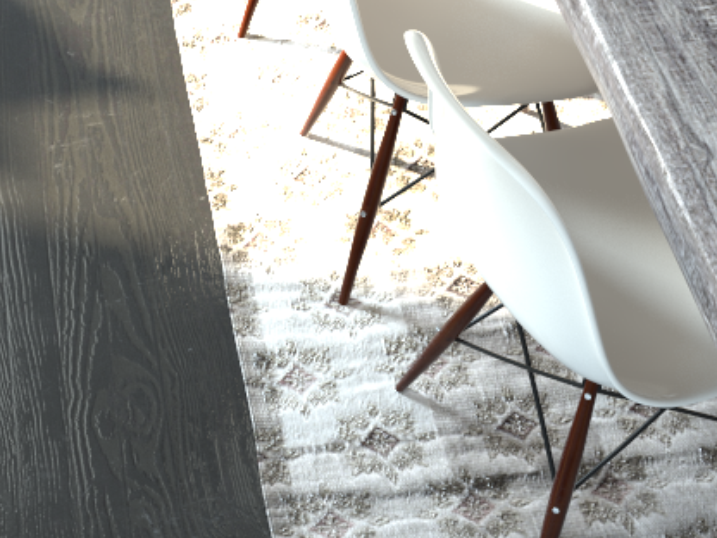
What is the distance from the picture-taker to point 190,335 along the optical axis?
7.78ft

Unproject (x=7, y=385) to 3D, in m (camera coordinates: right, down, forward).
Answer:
(-0.53, 0.18, 2.29)

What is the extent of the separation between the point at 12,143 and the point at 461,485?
1014 millimetres

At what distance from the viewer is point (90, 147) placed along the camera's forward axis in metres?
2.64

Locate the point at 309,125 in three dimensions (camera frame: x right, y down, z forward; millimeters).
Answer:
(-85, -247, 2633)

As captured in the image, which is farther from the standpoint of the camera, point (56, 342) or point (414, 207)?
point (414, 207)

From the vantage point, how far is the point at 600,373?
1727 mm

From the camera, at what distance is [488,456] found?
224 centimetres

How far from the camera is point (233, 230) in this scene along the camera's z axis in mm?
2514

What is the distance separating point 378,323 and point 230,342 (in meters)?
0.23

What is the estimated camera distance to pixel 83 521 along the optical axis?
7.02 ft

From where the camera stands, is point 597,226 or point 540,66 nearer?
point 597,226

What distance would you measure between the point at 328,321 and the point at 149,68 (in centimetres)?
68

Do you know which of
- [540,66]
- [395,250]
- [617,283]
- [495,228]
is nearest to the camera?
[495,228]

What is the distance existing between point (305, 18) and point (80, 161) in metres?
0.54

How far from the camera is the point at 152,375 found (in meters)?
2.32

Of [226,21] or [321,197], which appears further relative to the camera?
[226,21]

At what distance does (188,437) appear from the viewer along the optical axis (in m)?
2.25

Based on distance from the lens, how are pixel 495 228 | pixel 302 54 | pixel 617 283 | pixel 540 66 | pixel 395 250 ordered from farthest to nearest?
pixel 302 54 → pixel 395 250 → pixel 540 66 → pixel 617 283 → pixel 495 228

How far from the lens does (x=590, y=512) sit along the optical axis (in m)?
2.18

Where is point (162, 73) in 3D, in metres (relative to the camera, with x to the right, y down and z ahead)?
(-0.36, -0.36, 2.77)

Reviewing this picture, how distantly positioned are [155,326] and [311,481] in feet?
1.22

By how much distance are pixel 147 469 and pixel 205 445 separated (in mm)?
95
